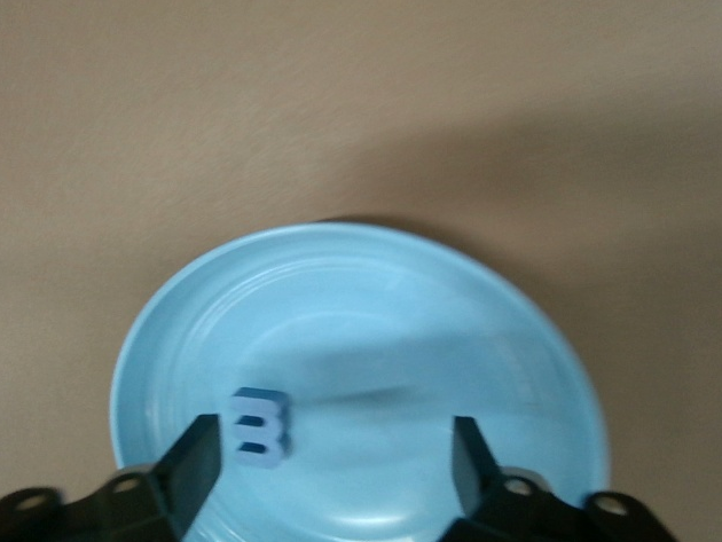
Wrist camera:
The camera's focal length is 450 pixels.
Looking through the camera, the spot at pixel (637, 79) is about 0.150m away.
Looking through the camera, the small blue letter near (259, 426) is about 0.195m away.
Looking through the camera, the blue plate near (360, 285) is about 0.178m away.
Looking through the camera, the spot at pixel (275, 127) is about 0.174m away.
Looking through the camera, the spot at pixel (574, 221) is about 0.164m away.
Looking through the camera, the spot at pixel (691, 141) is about 0.151m away.
